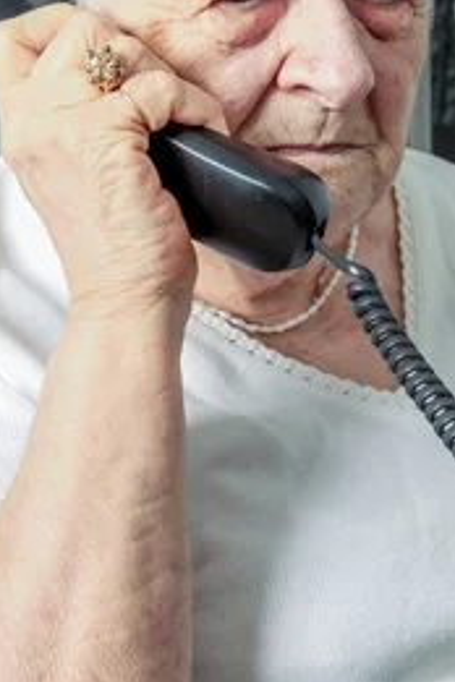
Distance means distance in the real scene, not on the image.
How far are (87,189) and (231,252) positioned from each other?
3.5 inches

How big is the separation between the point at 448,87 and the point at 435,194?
2037 millimetres

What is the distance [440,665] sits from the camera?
962mm

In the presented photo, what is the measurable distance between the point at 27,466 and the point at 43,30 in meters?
0.25

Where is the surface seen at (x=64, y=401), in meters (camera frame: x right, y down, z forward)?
(-0.08, 0.03, 0.81)

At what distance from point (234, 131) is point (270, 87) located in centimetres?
3

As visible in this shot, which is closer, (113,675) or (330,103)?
(113,675)

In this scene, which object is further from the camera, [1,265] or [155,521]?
[1,265]

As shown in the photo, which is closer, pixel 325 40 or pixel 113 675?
pixel 113 675

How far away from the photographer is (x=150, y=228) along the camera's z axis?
85cm

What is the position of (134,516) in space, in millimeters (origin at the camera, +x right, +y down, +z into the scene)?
(-43, 82, 801)

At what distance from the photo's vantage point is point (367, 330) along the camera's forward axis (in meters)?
1.02

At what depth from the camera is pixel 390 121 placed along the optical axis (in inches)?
40.3

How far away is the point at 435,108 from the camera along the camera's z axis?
3256 mm

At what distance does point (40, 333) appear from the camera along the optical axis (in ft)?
3.15

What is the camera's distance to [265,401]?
101 cm

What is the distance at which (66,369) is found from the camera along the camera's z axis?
0.82 m

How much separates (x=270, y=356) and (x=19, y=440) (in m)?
0.20

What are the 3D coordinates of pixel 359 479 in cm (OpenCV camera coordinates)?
(8, 8, 99)

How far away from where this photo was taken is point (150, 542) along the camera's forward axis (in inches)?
31.7

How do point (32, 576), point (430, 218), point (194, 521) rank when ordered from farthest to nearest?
point (430, 218), point (194, 521), point (32, 576)

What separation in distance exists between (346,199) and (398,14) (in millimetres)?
128

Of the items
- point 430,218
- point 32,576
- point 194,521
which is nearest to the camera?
point 32,576
